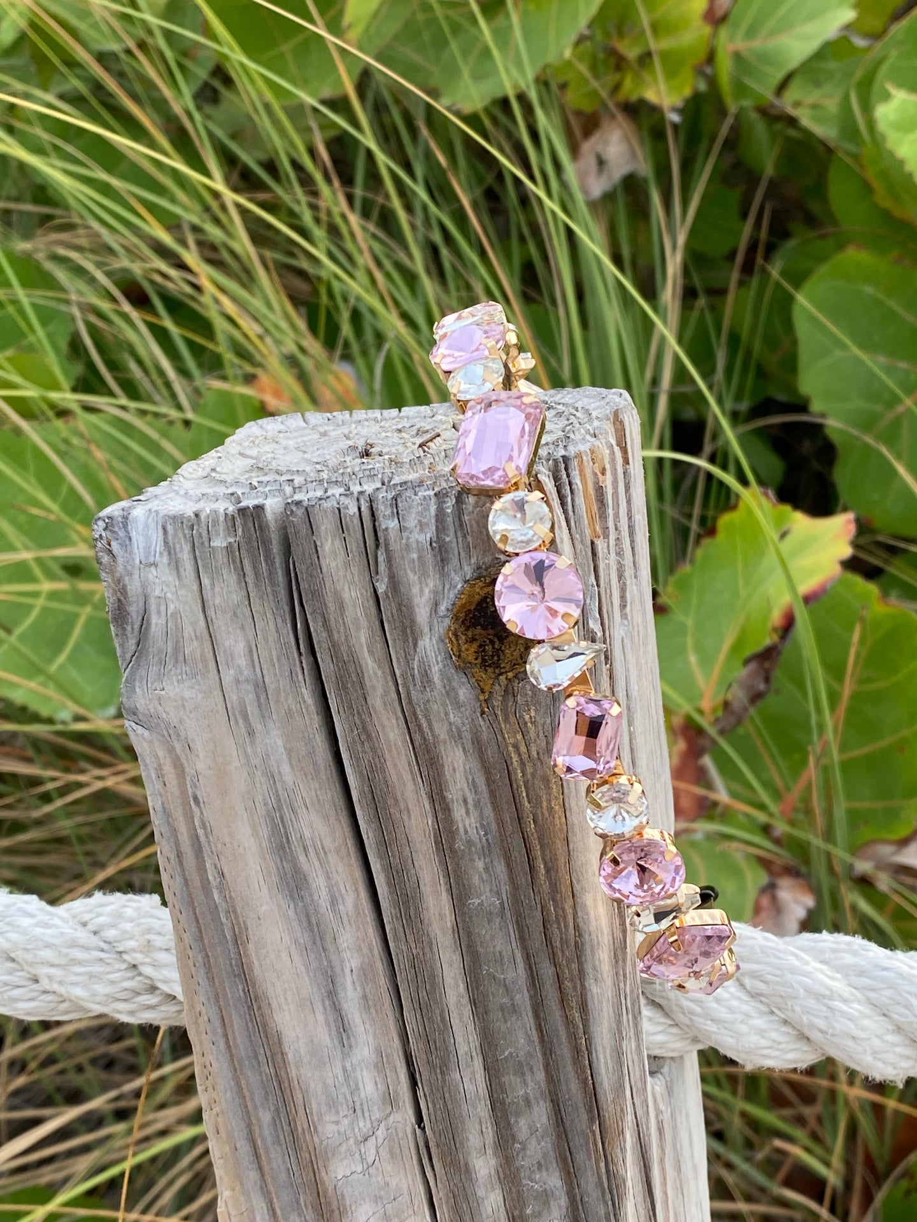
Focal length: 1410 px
### What's your best estimate of how long the rhinestone headband is?
It measures roughly 0.148 metres.

